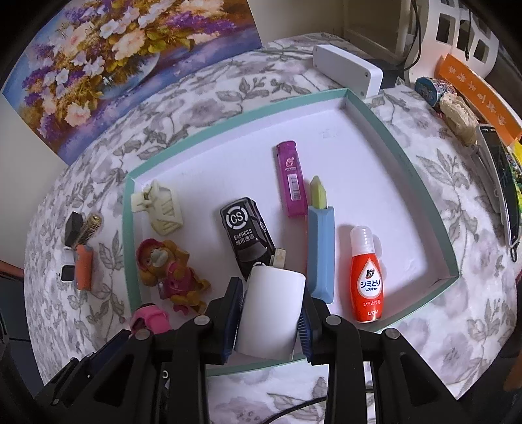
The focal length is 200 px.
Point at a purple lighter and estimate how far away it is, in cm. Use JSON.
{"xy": [290, 175], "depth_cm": 17.1}
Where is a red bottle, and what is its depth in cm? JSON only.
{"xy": [367, 292], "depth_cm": 12.6}
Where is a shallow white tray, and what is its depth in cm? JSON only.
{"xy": [372, 184], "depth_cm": 16.5}
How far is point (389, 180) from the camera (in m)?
0.163
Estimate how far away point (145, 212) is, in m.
0.206
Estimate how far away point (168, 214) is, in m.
0.178
